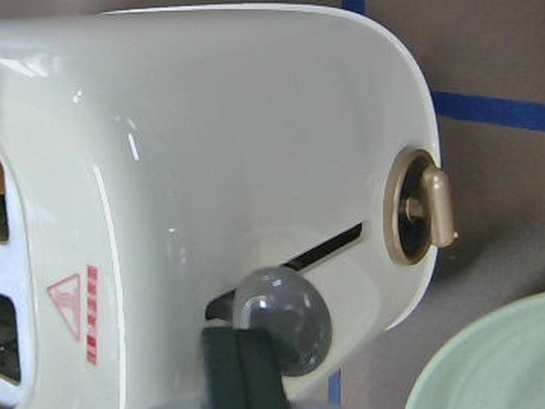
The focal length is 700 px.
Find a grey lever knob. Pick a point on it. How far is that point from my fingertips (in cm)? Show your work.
Where the fingertips would meet: pixel (236, 376), depth ≈ 16.0 cm
Grey lever knob: pixel (280, 314), depth ≈ 15.1 cm
Ahead = object depth − fingertip depth = 15.1 − 16.0 = -0.9 cm
Right of the fingertips ≈ 0.9 cm
Down from the fingertips ≈ -1.7 cm
Total distance = √(ahead² + right² + down²) = √((-0.9)² + 0.9² + (-1.7)²) = 2.1 cm
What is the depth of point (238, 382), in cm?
13.2
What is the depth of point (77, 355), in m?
0.169
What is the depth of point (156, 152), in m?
0.161
